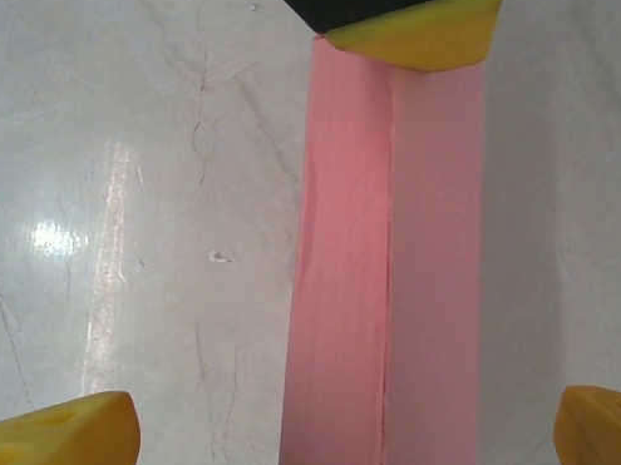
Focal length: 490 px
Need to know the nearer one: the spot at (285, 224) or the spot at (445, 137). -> spot at (445, 137)
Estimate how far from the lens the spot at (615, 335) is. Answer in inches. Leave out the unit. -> 8.9
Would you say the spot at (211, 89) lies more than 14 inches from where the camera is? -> no
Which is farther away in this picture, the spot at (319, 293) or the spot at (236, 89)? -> spot at (236, 89)
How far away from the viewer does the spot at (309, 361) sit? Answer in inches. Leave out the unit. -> 5.3
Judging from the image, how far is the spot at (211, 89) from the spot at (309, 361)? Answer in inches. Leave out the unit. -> 6.8
